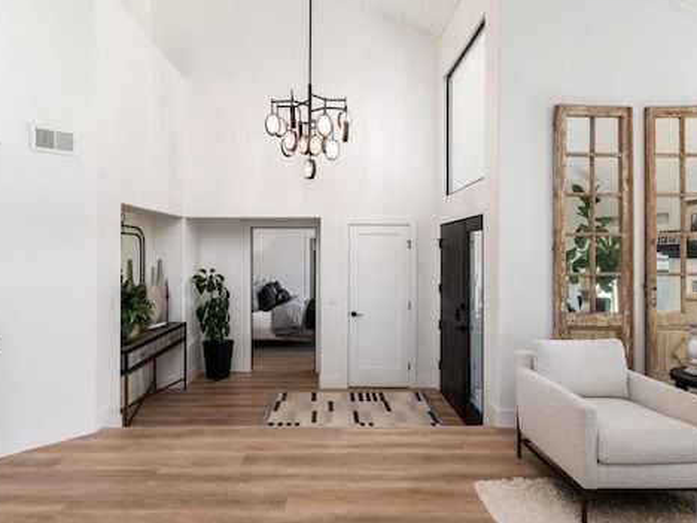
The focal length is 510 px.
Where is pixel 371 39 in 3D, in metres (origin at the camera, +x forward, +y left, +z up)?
(6.05, -0.28, 2.68)

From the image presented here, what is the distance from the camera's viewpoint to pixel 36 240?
12.7 feet

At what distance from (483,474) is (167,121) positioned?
4.64m

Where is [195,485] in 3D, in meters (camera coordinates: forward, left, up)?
(3.18, 0.92, -1.36)

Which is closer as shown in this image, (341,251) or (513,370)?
(513,370)

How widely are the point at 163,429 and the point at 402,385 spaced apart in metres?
3.00

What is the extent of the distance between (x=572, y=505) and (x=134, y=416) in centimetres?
402

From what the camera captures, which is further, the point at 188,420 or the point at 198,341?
the point at 198,341

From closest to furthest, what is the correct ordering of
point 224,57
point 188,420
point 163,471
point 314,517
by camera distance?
point 314,517, point 163,471, point 188,420, point 224,57

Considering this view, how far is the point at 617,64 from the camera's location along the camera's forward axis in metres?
3.99

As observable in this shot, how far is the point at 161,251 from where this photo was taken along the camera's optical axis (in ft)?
20.3

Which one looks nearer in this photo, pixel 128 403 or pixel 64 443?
pixel 64 443

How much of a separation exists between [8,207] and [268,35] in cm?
358

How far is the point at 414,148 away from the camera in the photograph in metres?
6.11

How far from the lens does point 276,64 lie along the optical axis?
6.05 meters

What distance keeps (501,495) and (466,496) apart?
200mm

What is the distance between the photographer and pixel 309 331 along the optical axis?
8.95 metres

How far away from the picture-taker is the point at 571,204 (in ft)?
13.1

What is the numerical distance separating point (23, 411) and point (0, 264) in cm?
109

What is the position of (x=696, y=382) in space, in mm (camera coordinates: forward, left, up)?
(2961, -2076, -719)

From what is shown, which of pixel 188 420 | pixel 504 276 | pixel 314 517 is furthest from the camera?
pixel 188 420

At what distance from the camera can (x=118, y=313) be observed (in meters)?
4.47

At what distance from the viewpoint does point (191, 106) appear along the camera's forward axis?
6.06 m
